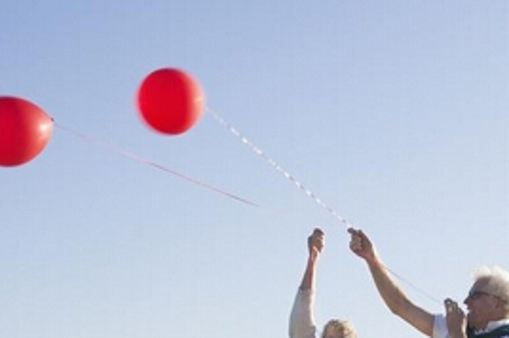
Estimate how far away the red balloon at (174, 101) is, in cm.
428.9
